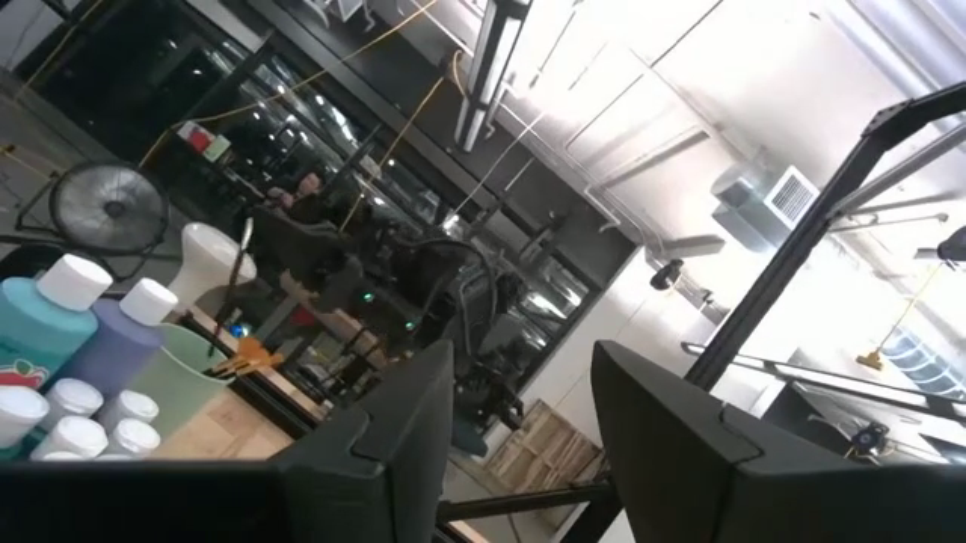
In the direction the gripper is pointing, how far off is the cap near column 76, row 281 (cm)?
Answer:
about 15.9 cm
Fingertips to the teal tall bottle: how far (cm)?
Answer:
about 29.5 cm
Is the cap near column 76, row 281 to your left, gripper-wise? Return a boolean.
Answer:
true
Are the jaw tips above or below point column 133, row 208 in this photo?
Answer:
below
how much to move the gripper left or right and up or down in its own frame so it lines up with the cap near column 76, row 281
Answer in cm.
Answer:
left by 24.3 cm; down by 4.1 cm
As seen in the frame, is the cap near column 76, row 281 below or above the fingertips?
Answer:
above
